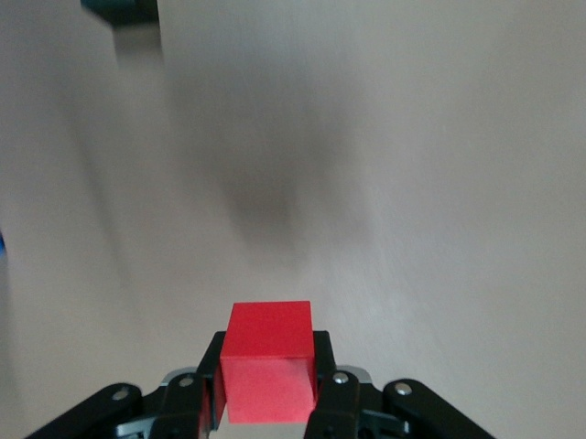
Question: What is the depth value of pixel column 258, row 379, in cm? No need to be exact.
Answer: The camera is separated from pixel column 258, row 379 by 13 cm.

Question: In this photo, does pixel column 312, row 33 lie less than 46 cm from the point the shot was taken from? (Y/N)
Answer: Y.

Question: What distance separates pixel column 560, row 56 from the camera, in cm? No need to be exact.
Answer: Measured from the camera, pixel column 560, row 56 is 23 cm away.

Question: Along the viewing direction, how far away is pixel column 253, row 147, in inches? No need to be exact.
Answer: Seen from the camera, pixel column 253, row 147 lies at a depth of 10 in.

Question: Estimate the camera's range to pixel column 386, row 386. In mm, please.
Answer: The estimated depth of pixel column 386, row 386 from the camera is 111 mm.

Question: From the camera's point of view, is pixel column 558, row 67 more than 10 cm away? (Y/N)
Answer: Y.

